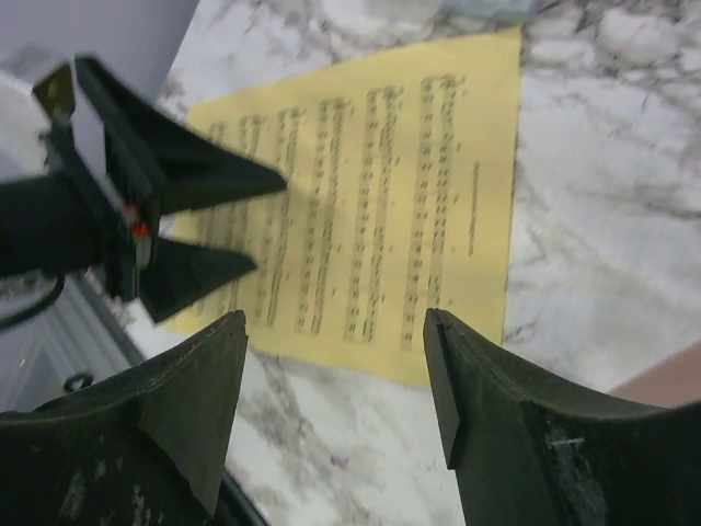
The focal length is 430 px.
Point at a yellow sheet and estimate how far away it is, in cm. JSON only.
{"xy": [390, 143], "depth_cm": 28.1}
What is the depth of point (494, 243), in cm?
23.7
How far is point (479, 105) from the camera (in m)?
0.250
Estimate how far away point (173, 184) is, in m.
0.200
